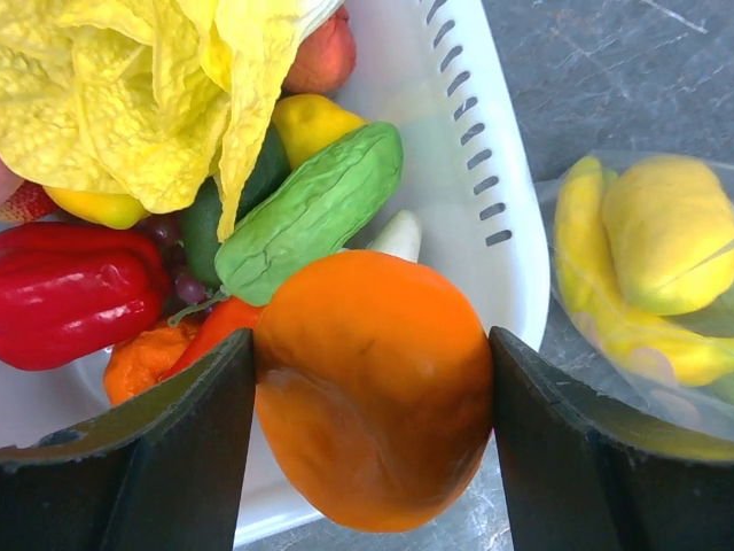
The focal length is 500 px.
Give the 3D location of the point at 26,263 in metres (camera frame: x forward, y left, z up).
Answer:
(0.239, 0.162, 0.006)

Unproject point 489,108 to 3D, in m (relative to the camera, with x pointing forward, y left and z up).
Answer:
(0.207, -0.052, 0.070)

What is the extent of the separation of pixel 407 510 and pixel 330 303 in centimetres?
5.8

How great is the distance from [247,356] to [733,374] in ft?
0.73

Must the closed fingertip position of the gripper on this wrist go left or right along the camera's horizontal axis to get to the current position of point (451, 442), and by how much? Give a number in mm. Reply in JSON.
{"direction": "right", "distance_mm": 19}

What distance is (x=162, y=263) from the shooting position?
0.28m

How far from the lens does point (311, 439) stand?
0.13m

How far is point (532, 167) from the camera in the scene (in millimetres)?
370

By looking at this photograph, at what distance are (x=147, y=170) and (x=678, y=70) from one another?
0.42m

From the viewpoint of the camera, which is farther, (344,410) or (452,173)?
(452,173)

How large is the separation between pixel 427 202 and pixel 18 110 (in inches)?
7.25

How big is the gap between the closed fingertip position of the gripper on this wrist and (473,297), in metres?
0.10

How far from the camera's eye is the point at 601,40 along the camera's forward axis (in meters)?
0.39

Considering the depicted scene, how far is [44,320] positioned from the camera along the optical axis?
242 mm

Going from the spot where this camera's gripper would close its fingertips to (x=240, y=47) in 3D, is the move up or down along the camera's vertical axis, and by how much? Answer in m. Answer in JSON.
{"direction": "up", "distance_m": 0.091}

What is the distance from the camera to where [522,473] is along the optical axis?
0.11 meters

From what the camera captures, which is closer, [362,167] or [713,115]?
[362,167]

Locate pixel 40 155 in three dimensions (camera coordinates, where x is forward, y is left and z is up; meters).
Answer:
(0.202, 0.132, 0.048)

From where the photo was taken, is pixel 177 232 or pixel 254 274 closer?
pixel 254 274

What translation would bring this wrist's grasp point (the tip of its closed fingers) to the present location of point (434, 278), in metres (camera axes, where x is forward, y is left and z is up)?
(-0.013, -0.016, 0.018)

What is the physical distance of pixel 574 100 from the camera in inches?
15.04

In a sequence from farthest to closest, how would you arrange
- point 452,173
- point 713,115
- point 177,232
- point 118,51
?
point 713,115, point 177,232, point 452,173, point 118,51

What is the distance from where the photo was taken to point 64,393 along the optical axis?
0.29m

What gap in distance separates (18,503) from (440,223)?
0.22 meters

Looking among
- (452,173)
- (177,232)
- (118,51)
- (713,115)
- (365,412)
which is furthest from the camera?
(713,115)

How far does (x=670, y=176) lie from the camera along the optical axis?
10.07 inches

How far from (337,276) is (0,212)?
0.686 feet
